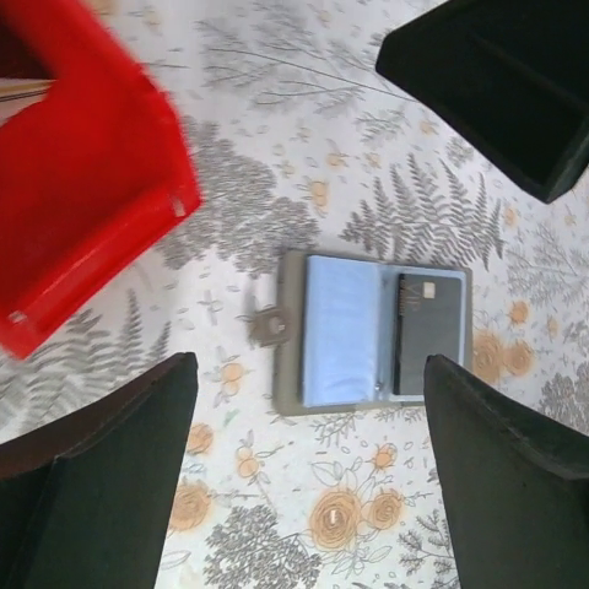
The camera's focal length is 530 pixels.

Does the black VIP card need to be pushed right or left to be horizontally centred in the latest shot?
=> left
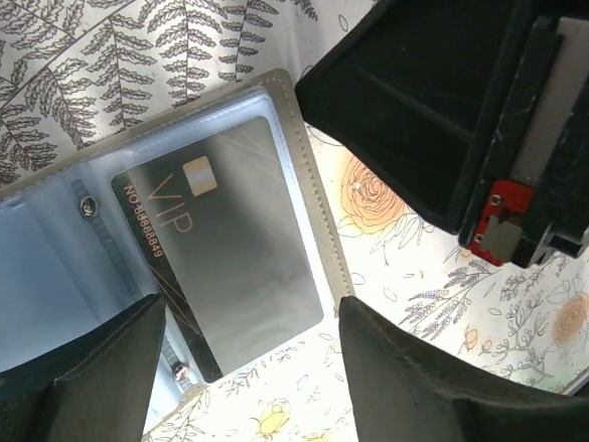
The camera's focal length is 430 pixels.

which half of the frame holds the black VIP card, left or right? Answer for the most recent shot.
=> left
